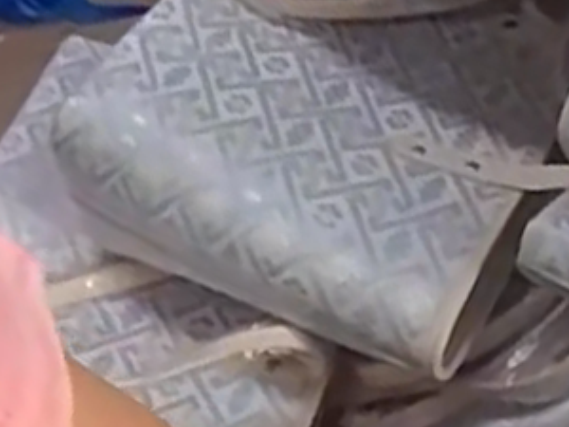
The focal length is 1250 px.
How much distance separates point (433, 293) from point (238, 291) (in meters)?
0.114

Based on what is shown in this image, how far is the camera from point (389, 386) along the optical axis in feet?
2.290

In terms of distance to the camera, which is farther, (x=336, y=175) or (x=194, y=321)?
(x=194, y=321)

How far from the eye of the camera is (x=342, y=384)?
733 millimetres

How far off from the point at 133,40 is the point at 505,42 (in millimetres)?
227

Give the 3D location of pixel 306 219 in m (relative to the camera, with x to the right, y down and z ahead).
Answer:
(0.012, 0.003, 0.669)

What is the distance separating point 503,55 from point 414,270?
0.183m

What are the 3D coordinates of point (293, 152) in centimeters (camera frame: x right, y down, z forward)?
(0.5, -3.4, 69.6)

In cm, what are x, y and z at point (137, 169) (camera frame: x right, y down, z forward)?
(-8.2, -2.5, 70.3)

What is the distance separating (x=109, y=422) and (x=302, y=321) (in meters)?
0.292

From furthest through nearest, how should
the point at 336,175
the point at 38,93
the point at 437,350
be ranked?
the point at 38,93 > the point at 336,175 > the point at 437,350

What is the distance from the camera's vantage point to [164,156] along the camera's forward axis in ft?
2.319

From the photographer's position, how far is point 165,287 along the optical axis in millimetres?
779

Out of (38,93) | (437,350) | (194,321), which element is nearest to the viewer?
(437,350)

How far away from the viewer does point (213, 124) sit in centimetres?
70.9

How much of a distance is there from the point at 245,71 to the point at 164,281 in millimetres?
141

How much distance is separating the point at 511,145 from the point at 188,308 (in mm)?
222

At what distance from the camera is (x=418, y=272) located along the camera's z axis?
63.9cm

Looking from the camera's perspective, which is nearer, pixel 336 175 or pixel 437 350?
pixel 437 350

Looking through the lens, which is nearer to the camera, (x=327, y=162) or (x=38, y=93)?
(x=327, y=162)

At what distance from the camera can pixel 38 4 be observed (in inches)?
97.79

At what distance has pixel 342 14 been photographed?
2.583ft

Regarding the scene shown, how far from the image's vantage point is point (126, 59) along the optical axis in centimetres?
74.0
